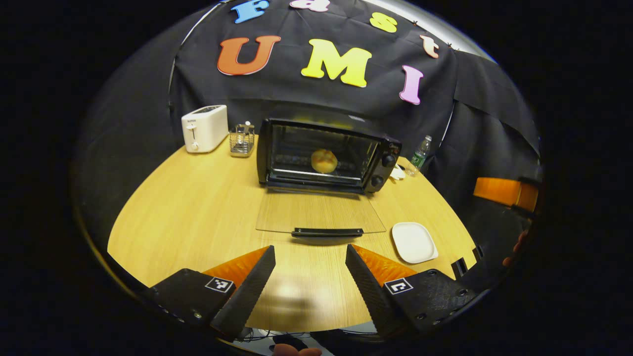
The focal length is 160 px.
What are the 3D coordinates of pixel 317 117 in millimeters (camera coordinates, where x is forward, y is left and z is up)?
(353, -4, 174)

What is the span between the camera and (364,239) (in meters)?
0.297

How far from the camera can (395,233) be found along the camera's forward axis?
312 mm

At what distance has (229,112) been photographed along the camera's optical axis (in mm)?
614

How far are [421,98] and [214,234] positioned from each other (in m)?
1.142

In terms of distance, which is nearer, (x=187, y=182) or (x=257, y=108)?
(x=187, y=182)

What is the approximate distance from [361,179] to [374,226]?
0.467ft

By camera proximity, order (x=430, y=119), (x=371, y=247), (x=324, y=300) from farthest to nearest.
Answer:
(x=430, y=119) → (x=371, y=247) → (x=324, y=300)

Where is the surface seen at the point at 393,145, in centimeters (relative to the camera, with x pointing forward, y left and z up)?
(32.4, -17.9, 9.3)

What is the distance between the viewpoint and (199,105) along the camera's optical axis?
1.757 ft

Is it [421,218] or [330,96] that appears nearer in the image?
[421,218]

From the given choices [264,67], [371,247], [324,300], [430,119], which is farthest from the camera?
[430,119]

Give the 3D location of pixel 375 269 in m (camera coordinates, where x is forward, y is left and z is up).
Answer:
(0.093, -0.044, -0.074)

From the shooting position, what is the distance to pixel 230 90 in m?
0.546

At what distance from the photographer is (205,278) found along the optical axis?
0.200 feet

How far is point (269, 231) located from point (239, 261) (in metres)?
0.177

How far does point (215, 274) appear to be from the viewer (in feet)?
0.247

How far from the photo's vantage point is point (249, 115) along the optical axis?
65.1 cm

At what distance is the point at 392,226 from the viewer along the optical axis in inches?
13.21

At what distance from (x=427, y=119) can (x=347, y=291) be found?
3.521 feet

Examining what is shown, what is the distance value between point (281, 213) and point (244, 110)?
61.7 centimetres

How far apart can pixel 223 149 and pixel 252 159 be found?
14.6cm

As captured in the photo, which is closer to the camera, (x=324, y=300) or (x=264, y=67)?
(x=324, y=300)
